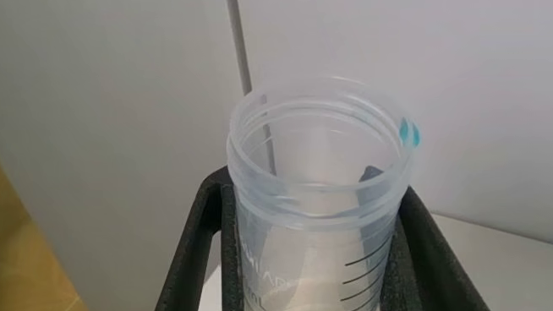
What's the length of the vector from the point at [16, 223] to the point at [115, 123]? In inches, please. Approx. 46.2 inches.
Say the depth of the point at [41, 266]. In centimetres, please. Approx. 130.4 centimetres.
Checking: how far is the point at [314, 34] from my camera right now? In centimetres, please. Approx. 28.2 centimetres.
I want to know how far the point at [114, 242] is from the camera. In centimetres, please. Approx. 63.1 centimetres.
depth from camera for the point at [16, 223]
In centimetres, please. Approx. 145.2 centimetres.
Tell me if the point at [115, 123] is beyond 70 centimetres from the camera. No.
